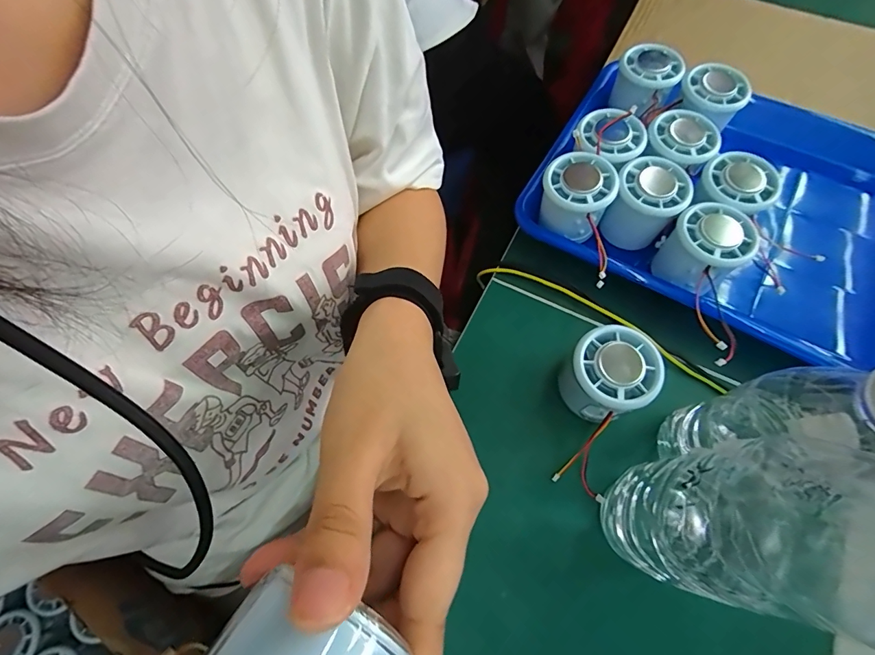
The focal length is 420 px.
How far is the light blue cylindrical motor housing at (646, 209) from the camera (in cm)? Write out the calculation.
Opposite edges: (604, 239), (678, 165)
Actual size ≈ 8.8 cm
Size in the image = √((678 - 604)² + (239 - 165)²) = 105 px
Depth = focal length · actual size / size in the image = 420 · 8.8 / 105 = 35.2 cm
